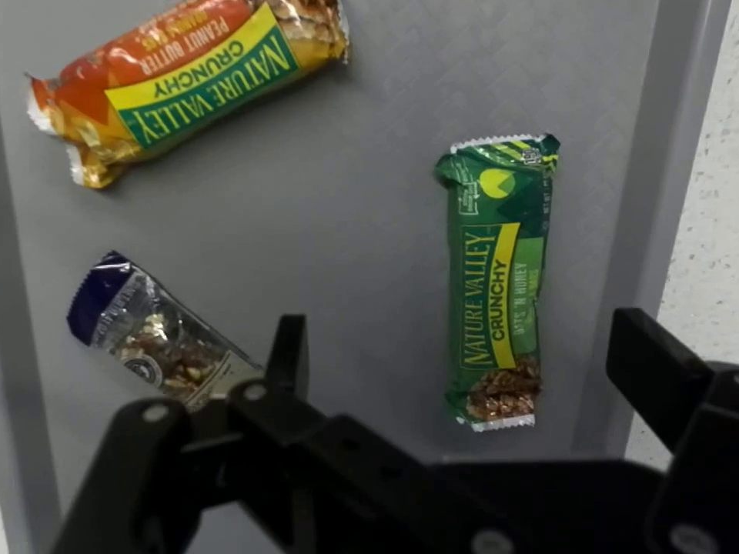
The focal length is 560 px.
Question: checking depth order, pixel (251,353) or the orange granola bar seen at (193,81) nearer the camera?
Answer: orange granola bar seen at (193,81)

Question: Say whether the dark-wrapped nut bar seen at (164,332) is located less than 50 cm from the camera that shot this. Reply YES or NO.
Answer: YES

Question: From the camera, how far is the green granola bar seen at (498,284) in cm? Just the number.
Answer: 23.7

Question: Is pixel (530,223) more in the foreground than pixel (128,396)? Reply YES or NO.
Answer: YES

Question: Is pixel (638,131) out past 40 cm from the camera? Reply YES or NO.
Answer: NO

